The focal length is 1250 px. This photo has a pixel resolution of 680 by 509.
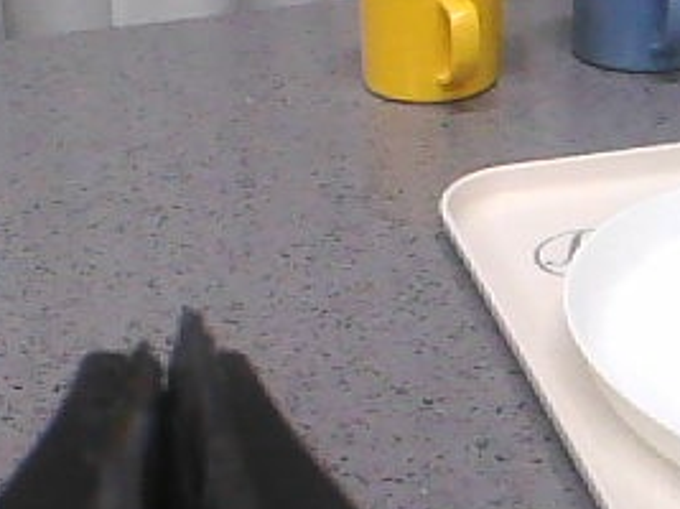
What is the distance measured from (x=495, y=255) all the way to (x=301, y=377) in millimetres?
101

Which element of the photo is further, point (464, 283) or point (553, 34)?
point (553, 34)

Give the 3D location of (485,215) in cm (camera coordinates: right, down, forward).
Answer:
(5.6, -1.6, 50.3)

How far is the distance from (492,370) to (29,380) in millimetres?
154

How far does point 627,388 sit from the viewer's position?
37.1 cm

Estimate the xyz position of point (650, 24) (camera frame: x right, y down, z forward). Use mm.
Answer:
(145, -110, 612)

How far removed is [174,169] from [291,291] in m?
0.123

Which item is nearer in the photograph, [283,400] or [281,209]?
[283,400]

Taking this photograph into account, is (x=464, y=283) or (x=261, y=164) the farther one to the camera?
(x=261, y=164)

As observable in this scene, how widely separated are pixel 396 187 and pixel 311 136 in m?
0.068

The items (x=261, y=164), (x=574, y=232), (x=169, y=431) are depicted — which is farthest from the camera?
(x=261, y=164)

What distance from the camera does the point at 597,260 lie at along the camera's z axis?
1.448ft

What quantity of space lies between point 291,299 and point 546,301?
0.088 meters

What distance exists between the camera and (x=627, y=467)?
37.2 cm

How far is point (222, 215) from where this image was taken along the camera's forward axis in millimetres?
518

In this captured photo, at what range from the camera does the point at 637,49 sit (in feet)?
2.038

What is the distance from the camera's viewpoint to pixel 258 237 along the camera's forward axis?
1.640 ft

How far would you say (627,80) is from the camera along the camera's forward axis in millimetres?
624

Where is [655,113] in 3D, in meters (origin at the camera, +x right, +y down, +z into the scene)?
(0.142, -0.065, 0.589)

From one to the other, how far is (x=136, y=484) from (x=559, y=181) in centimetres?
44.2

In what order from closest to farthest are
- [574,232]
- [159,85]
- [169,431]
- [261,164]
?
[169,431] → [574,232] → [261,164] → [159,85]

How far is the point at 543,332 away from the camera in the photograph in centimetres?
43.2

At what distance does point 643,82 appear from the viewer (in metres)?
0.620
